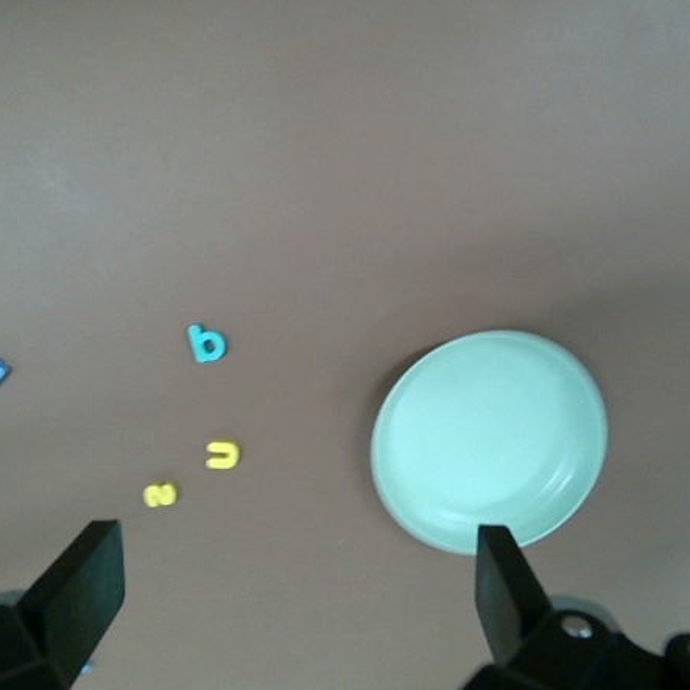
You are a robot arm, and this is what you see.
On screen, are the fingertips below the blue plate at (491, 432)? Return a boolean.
true
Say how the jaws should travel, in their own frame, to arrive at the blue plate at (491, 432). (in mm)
right: 142 mm, down: 81 mm, forward: 353 mm
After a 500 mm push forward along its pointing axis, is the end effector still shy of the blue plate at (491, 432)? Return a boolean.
false
